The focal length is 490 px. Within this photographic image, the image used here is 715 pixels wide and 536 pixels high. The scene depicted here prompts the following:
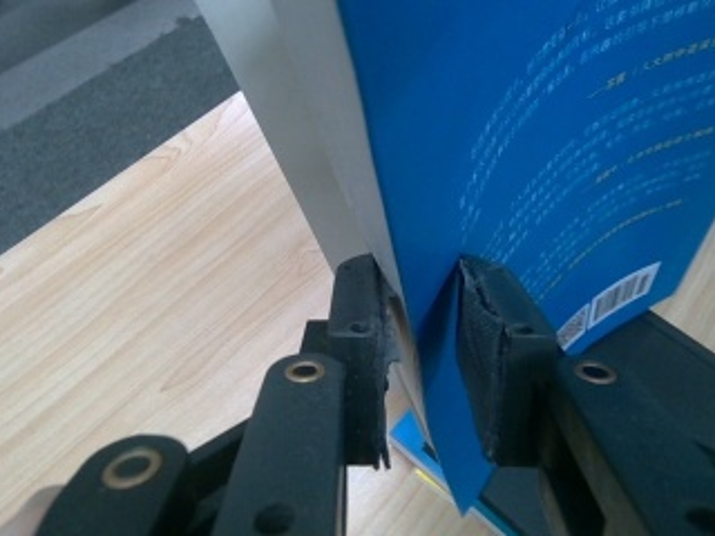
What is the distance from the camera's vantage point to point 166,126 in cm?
123.7

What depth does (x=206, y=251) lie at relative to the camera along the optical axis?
1.255 feet

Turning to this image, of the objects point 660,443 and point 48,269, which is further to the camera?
point 48,269

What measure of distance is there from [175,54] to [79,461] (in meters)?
1.320

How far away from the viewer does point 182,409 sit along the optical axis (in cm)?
32.7

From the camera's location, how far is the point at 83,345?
1.147 ft

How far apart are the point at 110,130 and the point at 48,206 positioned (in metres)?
0.248

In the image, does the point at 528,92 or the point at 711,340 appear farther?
the point at 711,340

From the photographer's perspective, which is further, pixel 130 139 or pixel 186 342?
pixel 130 139

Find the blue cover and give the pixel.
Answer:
(568, 135)

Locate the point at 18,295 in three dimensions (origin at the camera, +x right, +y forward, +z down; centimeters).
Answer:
(-25.5, 36.9, 2.1)

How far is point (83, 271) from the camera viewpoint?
378mm

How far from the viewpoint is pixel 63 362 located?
1.128 ft

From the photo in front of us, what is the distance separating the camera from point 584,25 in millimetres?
112

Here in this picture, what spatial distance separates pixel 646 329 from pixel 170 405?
302 millimetres

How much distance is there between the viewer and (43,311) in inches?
14.29

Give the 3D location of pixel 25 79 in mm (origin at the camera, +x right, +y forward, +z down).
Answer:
(-903, 1333, -515)

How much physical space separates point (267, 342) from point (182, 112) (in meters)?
1.088
